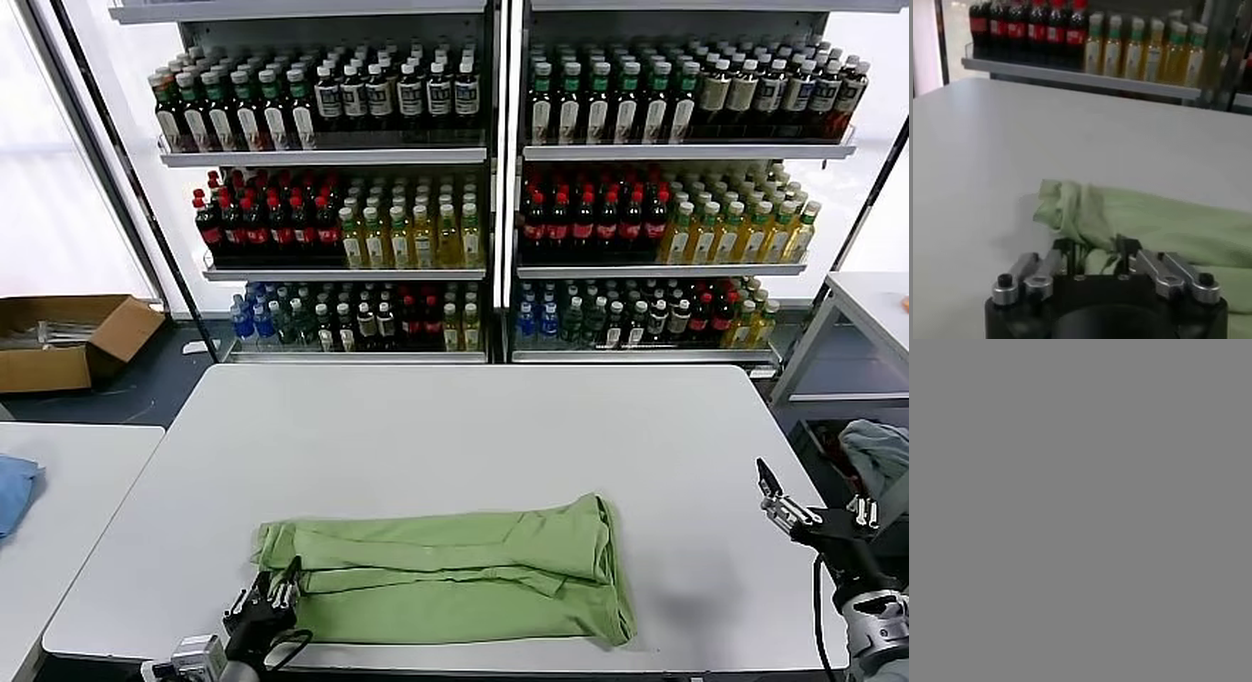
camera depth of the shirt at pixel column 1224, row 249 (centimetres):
25
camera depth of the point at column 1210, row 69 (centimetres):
104
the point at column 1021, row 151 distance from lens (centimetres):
38
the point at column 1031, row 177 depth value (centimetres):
33
